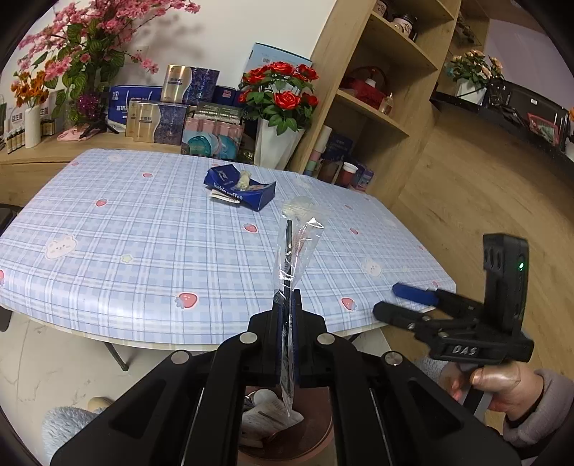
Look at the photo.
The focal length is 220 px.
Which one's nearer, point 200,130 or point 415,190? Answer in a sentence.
Between point 415,190 and point 200,130, the nearer to the camera turns out to be point 200,130.
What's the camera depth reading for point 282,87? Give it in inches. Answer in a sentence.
Measured from the camera, point 282,87 is 21.8 inches away.
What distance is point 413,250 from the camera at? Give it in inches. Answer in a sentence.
Point 413,250 sits 25.6 inches from the camera.
